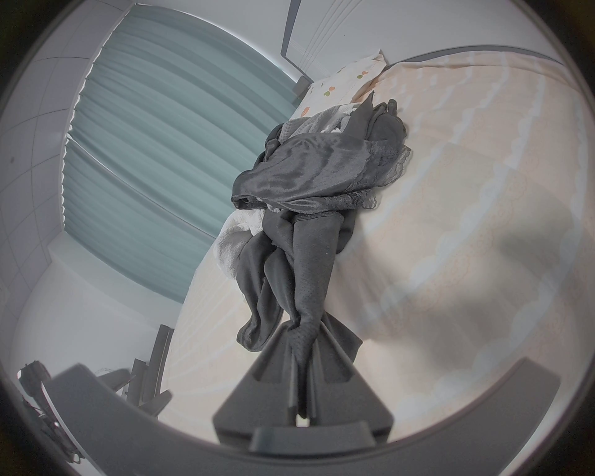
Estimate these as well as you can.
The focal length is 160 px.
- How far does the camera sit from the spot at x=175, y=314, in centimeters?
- 207.2 centimeters
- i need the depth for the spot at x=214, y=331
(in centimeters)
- 36.9 centimeters
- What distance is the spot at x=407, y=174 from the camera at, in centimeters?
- 15.7 centimeters
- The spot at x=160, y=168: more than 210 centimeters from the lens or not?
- No
